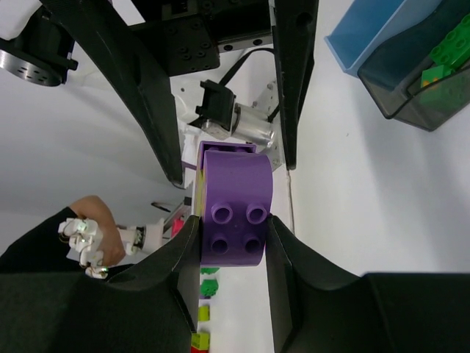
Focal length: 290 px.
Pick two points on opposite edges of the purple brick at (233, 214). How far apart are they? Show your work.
Real span: about 6.6 cm
Edge pixels: (231, 265), (236, 144)
Span in pixels = sqrt((236 - 231)^2 + (265 - 144)^2) = 121 px
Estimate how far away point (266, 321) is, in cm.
46.2
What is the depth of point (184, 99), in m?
0.466
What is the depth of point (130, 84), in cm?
14.9
